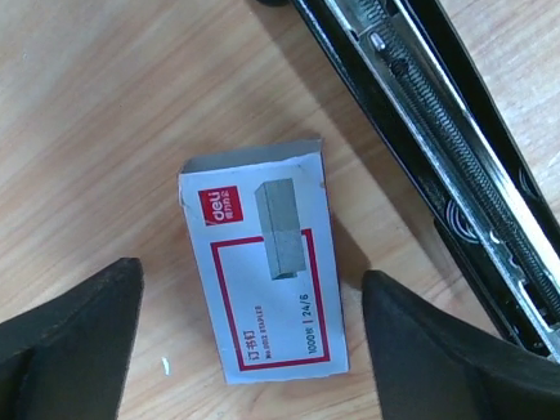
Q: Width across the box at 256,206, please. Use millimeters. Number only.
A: 36
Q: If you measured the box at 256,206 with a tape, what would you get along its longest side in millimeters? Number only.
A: 68
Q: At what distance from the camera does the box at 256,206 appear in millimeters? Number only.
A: 129
